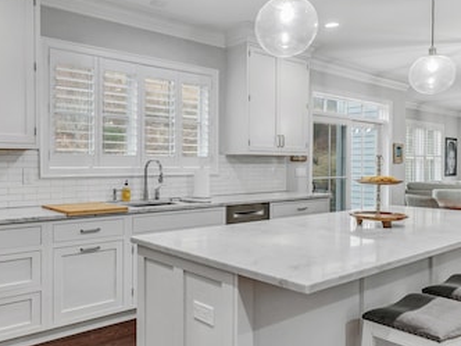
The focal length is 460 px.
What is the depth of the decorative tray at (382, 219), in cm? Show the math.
Endpoints: (350, 214), (408, 217)
Real span ~ 31.1 cm
Span in the image = sqrt((408 - 350)**2 + (217 - 214)**2) = 58 px
Depth = focal length * real span / span in the image = 460 * 31.1 / 58 = 246.7 cm
